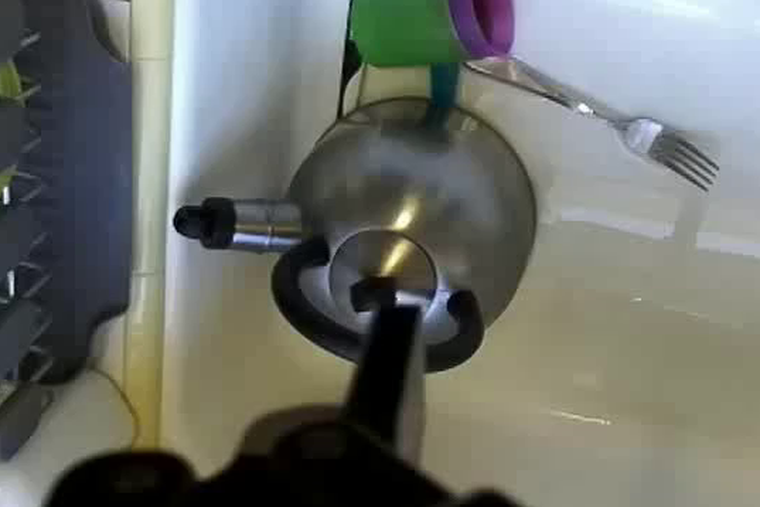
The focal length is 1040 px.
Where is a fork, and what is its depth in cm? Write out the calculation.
Position in the image: (654, 142)
Edge pixels: (490, 57), (717, 174)
Apparent span = sqrt((717 - 490)**2 + (174 - 57)**2) = 255 px
Real span ~ 19.2 cm
Distance = focal length * real span / apparent span = 1040 * 19.2 / 255 = 78.3 cm
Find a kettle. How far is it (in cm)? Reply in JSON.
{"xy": [402, 223], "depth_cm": 71.5}
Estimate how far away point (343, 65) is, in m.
0.790
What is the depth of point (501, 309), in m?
0.779
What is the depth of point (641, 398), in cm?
86.7
